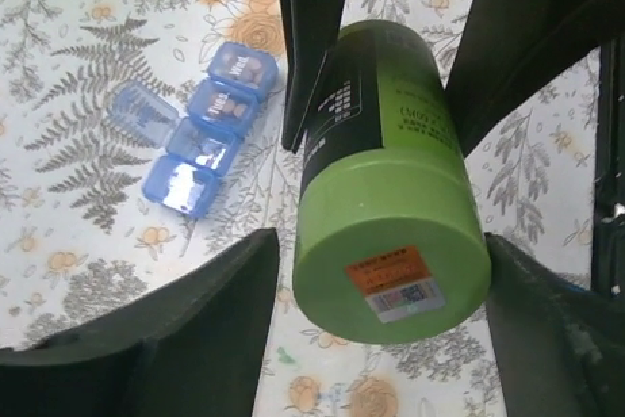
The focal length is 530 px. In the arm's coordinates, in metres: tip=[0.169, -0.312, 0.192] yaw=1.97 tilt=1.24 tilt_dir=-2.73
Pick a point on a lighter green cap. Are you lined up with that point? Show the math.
Lighter green cap: at (388, 259)
Going straight down, the gripper lands at: (379, 245)
Gap right in the picture ≈ 0.003 m
Gap up in the picture ≈ -0.010 m
Picture right, in the arm's axes = (cos(yaw), sin(yaw)) = (cos(1.97), sin(1.97)) = (-0.389, 0.921)
Picture up, in the arm's axes = (-sin(yaw), cos(yaw)) = (-0.921, -0.389)
Move = gap right × picture right + gap up × picture up = 0.003 × (-0.389, 0.921) + (-0.010) × (-0.921, -0.389) = (0.008, 0.007) m
Target = tip + move = (0.169, -0.312) + (0.008, 0.007) = (0.177, -0.305) m
Length of the move = √(0.008² + 0.007²) = 0.011 m
Lined up (within 0.02 m)? 0.011 < 0.02, so yes
